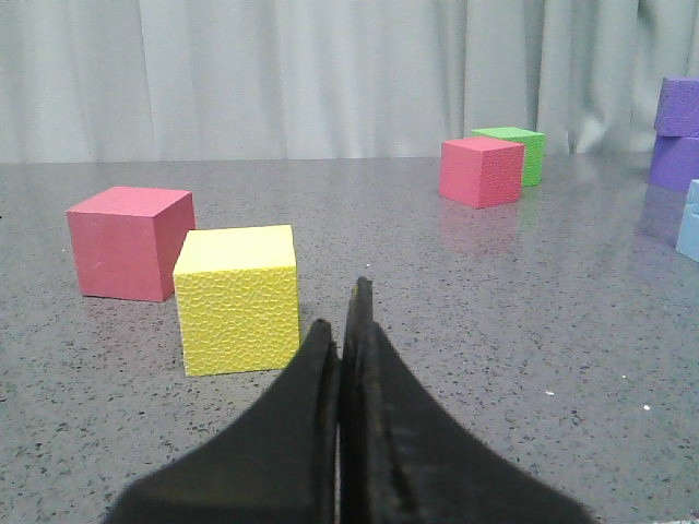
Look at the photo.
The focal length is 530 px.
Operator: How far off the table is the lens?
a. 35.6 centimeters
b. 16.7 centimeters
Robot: b. 16.7 centimeters
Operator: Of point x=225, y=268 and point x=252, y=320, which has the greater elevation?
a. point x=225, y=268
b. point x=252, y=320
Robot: a. point x=225, y=268
